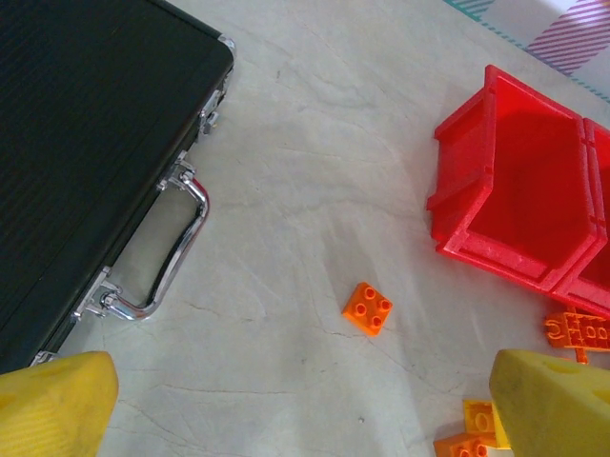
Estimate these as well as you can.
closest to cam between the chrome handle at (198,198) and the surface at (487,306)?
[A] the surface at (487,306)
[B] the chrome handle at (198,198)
B
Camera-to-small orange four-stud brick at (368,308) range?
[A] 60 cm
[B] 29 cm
B
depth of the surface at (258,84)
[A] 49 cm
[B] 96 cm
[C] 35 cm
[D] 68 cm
C
